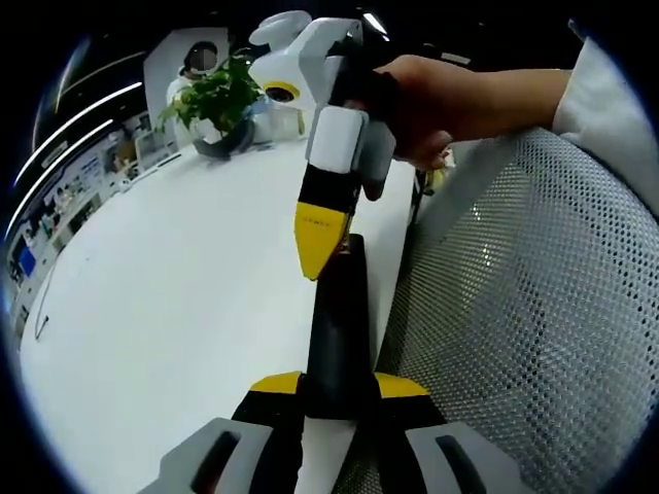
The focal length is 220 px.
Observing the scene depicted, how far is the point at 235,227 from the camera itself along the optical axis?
0.773 feet

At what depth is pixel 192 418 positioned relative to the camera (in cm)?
9.3

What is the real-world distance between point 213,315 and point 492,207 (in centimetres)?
22.5

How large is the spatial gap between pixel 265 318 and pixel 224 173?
0.373 meters

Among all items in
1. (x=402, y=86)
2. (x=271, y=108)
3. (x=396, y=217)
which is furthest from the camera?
(x=271, y=108)

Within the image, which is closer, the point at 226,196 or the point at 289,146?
the point at 226,196

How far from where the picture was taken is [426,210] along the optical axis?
20.1 cm

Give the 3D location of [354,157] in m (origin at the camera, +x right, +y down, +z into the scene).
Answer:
(0.006, -0.043, 0.081)

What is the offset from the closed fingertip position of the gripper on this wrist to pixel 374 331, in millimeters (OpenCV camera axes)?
(25, -5, 17)

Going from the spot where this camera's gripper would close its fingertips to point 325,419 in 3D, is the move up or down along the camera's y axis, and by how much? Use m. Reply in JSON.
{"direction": "down", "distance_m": 0.034}

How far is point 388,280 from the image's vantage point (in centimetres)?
17.4

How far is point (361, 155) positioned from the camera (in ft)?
0.289

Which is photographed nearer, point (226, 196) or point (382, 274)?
point (382, 274)

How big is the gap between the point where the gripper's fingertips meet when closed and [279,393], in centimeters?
5.0

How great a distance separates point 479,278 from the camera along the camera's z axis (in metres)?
0.116

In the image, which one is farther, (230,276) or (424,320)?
(230,276)

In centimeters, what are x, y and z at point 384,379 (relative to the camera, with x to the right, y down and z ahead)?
(2.1, 5.5, 9.3)

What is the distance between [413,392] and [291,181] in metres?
0.320

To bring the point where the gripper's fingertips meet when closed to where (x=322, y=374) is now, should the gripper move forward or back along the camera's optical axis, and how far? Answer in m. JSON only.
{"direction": "back", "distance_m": 0.021}

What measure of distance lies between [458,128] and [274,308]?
184 millimetres

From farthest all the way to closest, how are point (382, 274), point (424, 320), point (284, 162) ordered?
1. point (284, 162)
2. point (382, 274)
3. point (424, 320)

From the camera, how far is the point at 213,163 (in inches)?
17.74

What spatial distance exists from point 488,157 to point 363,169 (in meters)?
0.116

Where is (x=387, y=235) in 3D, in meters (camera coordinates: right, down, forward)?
(0.047, -0.030, 0.216)

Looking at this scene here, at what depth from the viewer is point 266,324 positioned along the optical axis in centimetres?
14.9

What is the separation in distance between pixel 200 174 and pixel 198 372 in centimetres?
46.6

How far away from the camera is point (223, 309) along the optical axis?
0.158 metres
